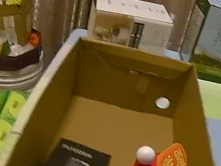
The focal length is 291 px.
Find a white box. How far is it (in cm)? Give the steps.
Pixel: (131, 21)
Edges: (90, 13), (171, 32)
Apparent span = √((171 - 90)² + (32 - 13)²) = 83 px
Real span ≈ 19.0 cm
Distance = focal length × real span / apparent span = 291 × 19.0 / 83 = 66.6 cm
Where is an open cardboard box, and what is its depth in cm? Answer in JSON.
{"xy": [201, 124], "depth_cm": 38.7}
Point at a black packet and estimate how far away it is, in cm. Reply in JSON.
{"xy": [71, 165], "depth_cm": 37.0}
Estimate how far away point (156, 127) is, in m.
0.54
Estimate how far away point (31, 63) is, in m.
1.13
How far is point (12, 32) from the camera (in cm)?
103.2
